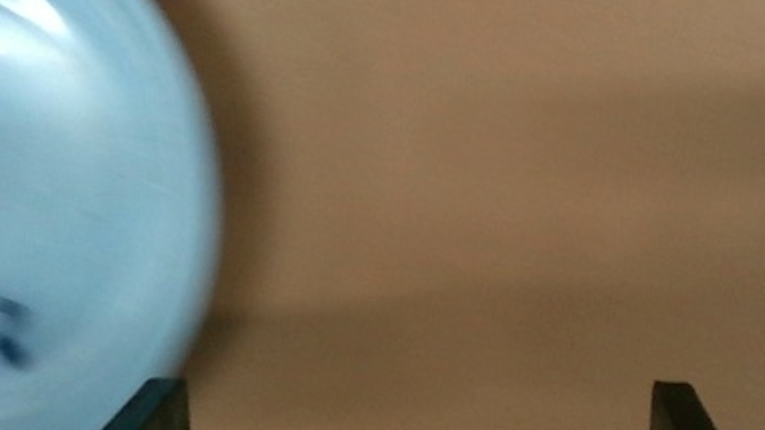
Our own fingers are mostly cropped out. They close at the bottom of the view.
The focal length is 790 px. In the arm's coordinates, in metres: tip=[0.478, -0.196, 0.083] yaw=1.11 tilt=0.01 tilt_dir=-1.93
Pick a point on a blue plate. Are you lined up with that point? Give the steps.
Blue plate: pixel (21, 190)
Spot straight below the gripper: (441, 296)
Gap right in the image ~ -0.133 m
Gap up in the image ~ 0.038 m
Image right, in the arm's axes = (cos(yaw), sin(yaw)) = (cos(1.11), sin(1.11)) = (0.445, 0.896)
Image up, in the arm's axes = (-sin(yaw), cos(yaw)) = (-0.896, 0.445)
Move = gap right * image right + gap up * image up = -0.133 * (0.445, 0.896) + 0.038 * (-0.896, 0.445) = (-0.093, -0.102) m
New position = tip + move = (0.478, -0.196) + (-0.093, -0.102) = (0.385, -0.298) m
Length of the move = sqrt((-0.093)**2 + (-0.102)**2) = 0.138 m
Lined up (within 0.02 m)? 0.138 >= 0.02, so no
